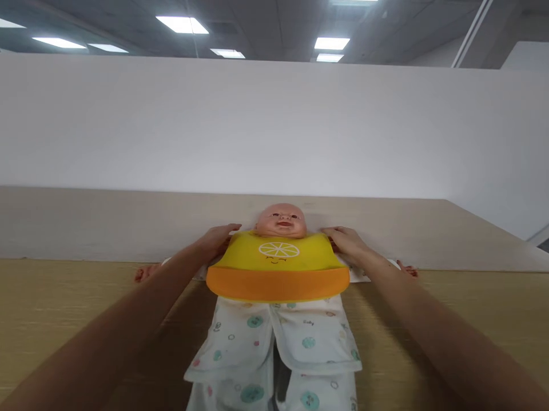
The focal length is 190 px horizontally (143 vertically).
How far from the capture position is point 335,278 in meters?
0.26

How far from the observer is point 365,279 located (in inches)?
12.81

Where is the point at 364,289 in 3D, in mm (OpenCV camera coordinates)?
(162, 202, 330)

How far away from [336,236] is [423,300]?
167 millimetres

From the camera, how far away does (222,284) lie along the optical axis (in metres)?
0.27

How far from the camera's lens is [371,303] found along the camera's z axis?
0.997 feet

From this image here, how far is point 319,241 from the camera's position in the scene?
1.263 ft

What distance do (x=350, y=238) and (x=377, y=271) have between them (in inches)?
3.30

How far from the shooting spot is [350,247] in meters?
0.32

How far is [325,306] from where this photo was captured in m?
0.25

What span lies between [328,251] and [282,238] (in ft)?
0.32

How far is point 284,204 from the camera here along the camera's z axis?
42.3 centimetres

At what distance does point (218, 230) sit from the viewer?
0.38 meters

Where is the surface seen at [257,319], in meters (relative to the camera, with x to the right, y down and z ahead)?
(-0.020, 0.179, 0.224)

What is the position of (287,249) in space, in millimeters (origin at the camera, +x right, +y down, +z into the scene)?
(24, 103, 333)

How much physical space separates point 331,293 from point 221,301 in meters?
0.15
